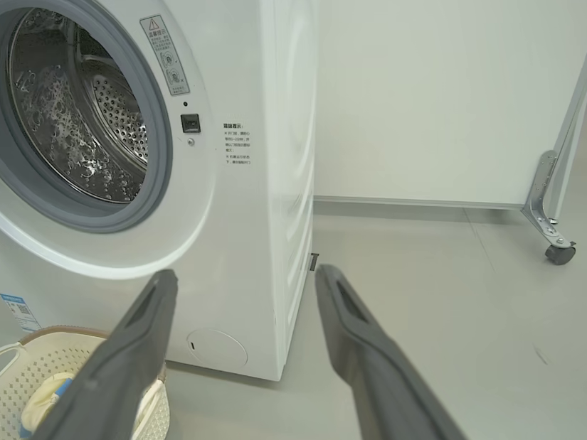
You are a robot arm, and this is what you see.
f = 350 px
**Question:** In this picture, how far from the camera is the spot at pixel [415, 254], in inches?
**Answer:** 37.9 in

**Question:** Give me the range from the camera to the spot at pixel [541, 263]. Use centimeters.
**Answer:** 92.8 cm

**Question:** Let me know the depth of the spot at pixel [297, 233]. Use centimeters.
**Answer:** 63.8 cm

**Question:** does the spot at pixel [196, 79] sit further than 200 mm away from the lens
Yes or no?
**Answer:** Yes

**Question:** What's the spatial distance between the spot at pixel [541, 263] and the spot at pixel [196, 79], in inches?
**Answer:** 36.7 in

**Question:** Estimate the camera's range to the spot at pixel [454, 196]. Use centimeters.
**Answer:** 105.5 cm

